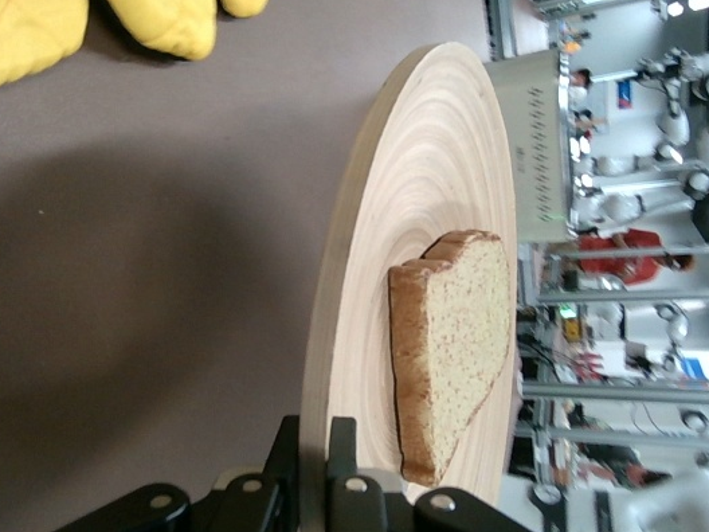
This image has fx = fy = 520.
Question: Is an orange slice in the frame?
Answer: no

Question: I'd like the distance from the camera to point x=75, y=499. Report lengths in centimetres.
Answer: Around 20.1 cm.

